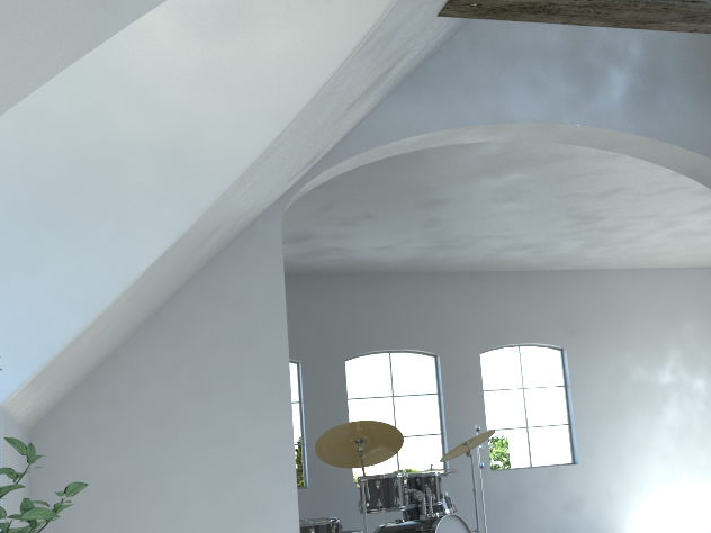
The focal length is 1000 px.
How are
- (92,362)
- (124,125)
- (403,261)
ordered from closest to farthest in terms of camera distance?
(124,125) → (92,362) → (403,261)

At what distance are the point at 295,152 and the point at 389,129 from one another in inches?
46.5

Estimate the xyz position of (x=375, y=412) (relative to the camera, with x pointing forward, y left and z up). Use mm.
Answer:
(9645, -193, -1412)

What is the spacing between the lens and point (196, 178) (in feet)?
9.37

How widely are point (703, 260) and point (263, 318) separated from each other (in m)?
7.39

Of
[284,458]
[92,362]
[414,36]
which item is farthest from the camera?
[284,458]

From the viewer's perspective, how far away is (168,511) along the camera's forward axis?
3956 mm

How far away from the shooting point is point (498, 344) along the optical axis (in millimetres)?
9990

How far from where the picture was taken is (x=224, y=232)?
368cm

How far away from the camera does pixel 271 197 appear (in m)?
4.02

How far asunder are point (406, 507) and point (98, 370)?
12.0 ft

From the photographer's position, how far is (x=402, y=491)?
711cm

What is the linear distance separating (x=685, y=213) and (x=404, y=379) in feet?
10.5

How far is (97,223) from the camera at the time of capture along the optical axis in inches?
112

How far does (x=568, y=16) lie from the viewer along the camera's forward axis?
3.56 meters

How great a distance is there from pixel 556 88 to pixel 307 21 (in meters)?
2.49

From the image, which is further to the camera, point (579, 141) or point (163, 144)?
point (579, 141)

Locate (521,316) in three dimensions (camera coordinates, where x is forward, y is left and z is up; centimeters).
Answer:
(1011, -170, -51)

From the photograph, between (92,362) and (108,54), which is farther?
(92,362)

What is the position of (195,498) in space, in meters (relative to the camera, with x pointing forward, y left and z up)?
(3.99, 0.63, -0.92)

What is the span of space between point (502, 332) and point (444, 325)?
62 centimetres

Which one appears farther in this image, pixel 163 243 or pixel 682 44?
pixel 682 44

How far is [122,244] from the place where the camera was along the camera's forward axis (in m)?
2.86
